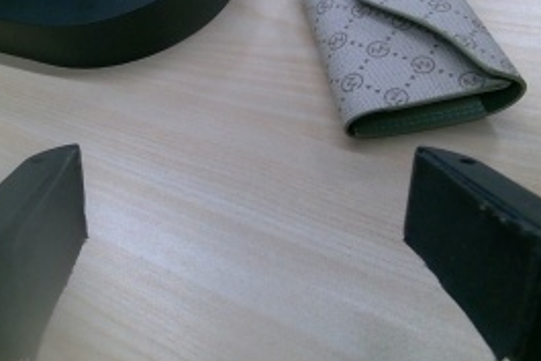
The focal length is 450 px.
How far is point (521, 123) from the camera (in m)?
0.17
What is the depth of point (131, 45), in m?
0.23
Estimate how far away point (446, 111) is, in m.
0.17
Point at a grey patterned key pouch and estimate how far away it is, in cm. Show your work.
Location: (423, 76)
Endpoints: (321, 54), (468, 4)
Span in the image = sqrt((468 - 321)**2 + (54 - 4)**2) = 155 px
Actual span ~ 6.1 cm
Distance from the camera = focal length * actual span / span in the image = 450 * 6.1 / 155 = 17.7 cm
